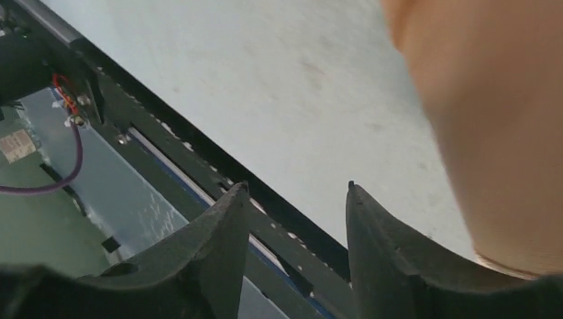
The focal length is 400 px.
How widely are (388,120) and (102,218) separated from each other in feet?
2.390

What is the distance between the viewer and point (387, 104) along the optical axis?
0.162 metres

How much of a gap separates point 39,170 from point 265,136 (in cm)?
81.4

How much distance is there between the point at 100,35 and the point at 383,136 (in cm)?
26.5

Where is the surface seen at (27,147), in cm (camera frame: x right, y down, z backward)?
(-48.2, -2.4, -77.0)

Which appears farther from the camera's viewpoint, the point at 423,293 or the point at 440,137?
the point at 440,137

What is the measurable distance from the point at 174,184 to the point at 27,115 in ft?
1.798

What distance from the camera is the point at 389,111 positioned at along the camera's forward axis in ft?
0.535

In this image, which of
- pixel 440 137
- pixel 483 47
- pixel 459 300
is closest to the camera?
pixel 459 300

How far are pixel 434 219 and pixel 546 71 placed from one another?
8.7 centimetres

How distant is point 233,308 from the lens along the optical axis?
0.115 m

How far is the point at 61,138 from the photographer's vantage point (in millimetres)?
649

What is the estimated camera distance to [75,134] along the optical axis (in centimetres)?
50.2

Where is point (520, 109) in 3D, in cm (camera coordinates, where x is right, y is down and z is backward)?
(7.6, -1.6, -12.1)

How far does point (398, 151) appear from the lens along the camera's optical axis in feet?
0.563

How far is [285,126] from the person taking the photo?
0.220m

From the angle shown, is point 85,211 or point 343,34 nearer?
point 343,34

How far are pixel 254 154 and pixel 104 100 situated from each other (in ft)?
0.709

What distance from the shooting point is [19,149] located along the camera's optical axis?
763mm

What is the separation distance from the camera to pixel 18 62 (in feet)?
1.304

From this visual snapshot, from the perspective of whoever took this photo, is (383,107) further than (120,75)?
No

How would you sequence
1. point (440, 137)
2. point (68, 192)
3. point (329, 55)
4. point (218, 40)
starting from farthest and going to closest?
point (68, 192)
point (218, 40)
point (329, 55)
point (440, 137)

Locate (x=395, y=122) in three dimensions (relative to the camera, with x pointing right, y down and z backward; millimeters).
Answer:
(48, -16, -164)
